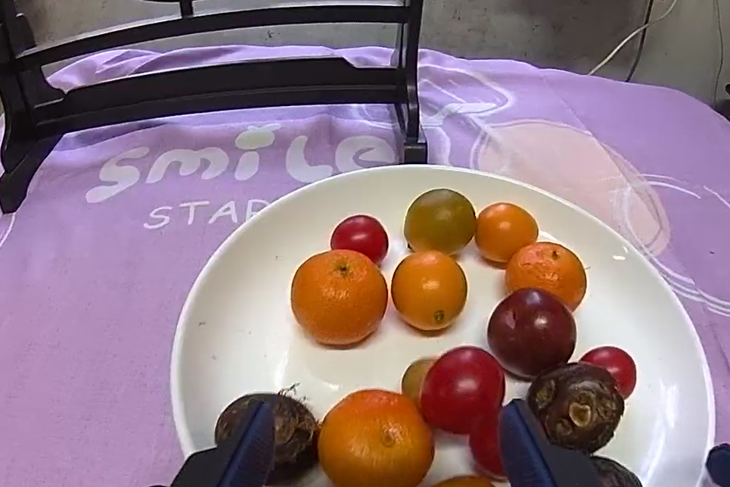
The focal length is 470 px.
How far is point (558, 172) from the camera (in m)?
0.33
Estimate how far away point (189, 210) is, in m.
0.28
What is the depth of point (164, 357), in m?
0.22
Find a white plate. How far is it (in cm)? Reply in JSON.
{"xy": [239, 340], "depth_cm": 21.5}
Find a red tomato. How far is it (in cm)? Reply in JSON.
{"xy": [466, 382], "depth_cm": 16.5}
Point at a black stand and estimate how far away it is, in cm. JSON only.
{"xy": [37, 111], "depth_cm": 30.7}
